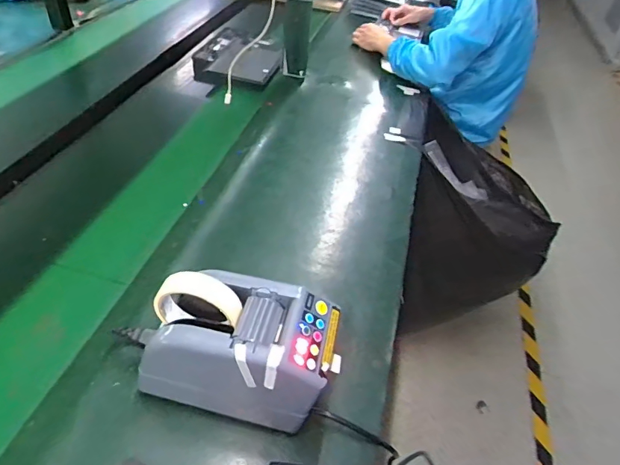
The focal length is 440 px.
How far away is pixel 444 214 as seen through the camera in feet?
3.831

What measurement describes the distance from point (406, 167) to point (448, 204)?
0.802ft

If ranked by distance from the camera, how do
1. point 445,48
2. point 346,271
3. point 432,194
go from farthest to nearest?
point 445,48 → point 432,194 → point 346,271

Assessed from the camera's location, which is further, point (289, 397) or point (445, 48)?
point (445, 48)

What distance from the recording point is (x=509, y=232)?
3.716 ft

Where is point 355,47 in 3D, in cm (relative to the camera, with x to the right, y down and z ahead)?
(15.0, -61.2, 146.7)

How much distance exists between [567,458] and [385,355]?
985 mm

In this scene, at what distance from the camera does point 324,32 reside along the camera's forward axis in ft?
5.794

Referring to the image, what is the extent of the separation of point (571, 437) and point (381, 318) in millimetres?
1014

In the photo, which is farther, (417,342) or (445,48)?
(417,342)

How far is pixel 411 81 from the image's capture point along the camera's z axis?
1.267 meters

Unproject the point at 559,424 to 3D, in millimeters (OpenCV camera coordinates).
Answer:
(739, 567, 1310)

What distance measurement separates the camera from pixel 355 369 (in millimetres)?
594

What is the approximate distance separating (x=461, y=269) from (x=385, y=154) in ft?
1.578

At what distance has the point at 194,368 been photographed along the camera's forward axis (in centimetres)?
47.7

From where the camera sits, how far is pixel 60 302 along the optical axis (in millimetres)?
620

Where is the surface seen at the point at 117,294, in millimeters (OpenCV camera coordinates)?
(-276, 90, 636)

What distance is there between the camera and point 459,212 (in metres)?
1.142

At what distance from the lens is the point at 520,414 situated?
1313 mm

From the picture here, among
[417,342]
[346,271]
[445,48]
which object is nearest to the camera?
[346,271]

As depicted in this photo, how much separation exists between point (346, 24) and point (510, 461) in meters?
1.574

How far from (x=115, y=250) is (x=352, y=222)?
0.407m

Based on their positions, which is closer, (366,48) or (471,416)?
(471,416)
